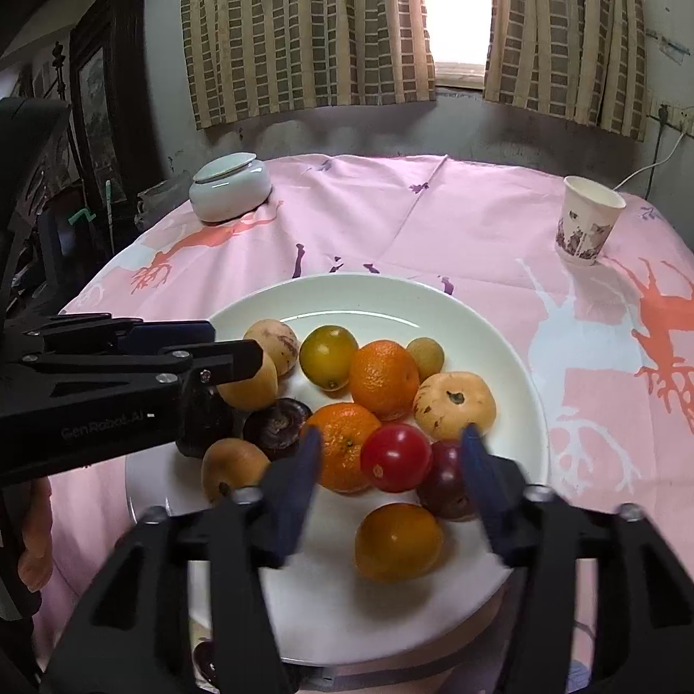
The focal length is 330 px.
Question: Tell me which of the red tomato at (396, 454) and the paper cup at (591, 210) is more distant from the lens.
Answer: The paper cup

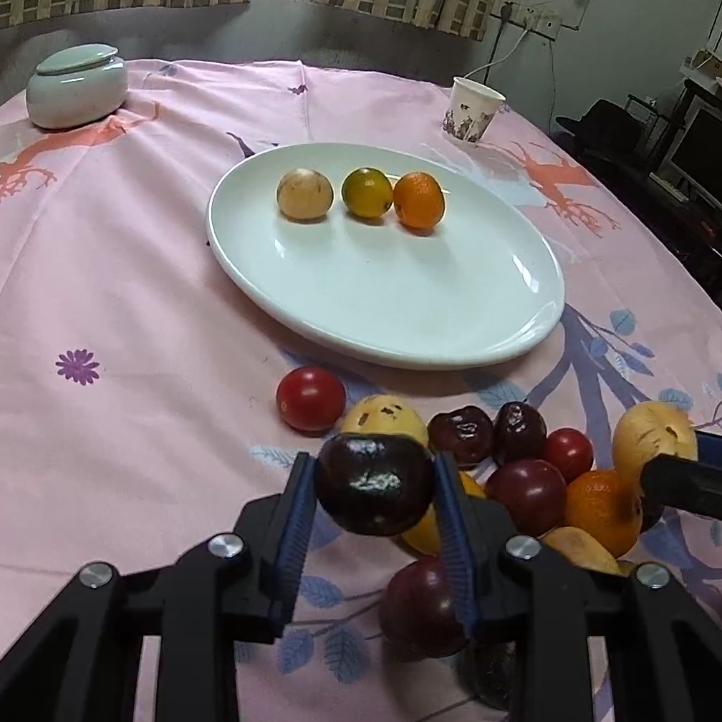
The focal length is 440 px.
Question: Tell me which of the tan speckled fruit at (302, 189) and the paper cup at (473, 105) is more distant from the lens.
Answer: The paper cup

